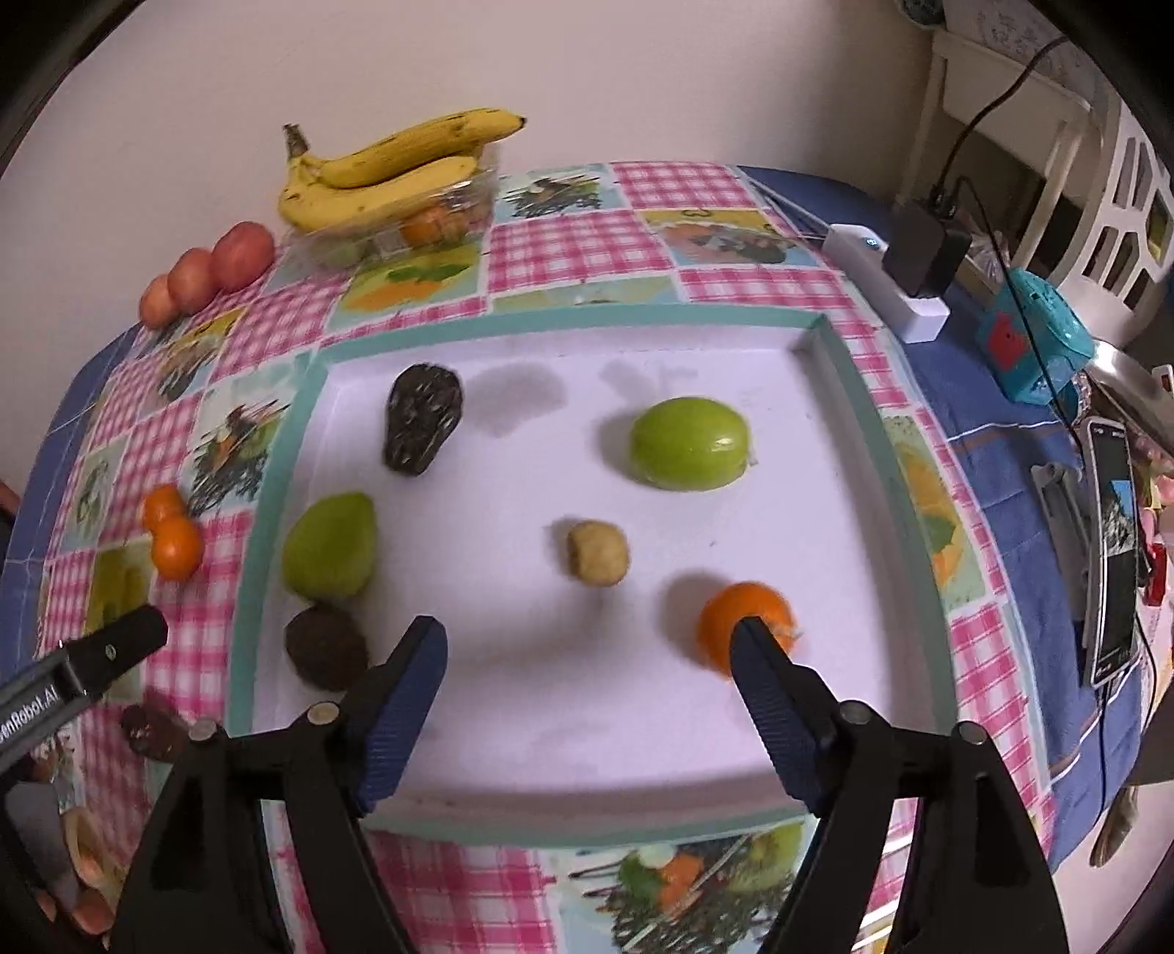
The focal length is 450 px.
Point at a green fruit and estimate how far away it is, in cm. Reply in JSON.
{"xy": [687, 442], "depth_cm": 17.0}
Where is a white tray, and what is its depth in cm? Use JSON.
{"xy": [580, 723], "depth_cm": 15.3}
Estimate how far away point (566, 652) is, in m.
0.165
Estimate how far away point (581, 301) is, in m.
0.250
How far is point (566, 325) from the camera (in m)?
0.222
